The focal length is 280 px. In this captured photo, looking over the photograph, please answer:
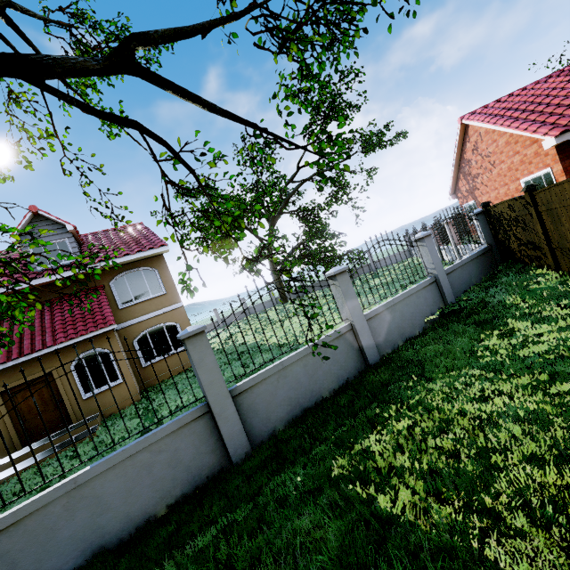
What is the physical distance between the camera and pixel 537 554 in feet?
7.39

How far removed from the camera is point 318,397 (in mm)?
6219

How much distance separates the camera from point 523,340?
568cm

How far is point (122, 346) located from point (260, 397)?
33.3 ft

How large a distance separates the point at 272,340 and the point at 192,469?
831 cm

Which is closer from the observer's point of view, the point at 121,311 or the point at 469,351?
the point at 469,351

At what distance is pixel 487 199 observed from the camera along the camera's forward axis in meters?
15.5

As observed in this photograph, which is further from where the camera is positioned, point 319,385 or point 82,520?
point 319,385

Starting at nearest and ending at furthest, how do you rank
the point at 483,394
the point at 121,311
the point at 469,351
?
the point at 483,394, the point at 469,351, the point at 121,311

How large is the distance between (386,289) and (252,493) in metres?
13.7

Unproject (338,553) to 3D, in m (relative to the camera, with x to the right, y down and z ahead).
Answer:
(0.53, 2.64, 2.80)

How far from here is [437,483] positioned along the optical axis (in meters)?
3.18

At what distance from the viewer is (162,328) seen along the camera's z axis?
565 inches

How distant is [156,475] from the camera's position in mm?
4621

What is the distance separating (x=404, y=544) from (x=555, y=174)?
1299cm

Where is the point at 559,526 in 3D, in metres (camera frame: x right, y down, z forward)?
(2.24, 1.97, 2.32)

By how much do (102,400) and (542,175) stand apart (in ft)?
62.1

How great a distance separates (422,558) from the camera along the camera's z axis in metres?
2.50

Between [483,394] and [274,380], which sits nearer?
[483,394]

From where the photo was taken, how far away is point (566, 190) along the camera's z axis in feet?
20.9

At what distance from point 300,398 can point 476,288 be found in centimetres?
710

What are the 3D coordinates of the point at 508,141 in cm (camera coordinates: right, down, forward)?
(941, -604, 1197)

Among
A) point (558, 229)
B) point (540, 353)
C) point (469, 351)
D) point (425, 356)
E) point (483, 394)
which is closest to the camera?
point (483, 394)
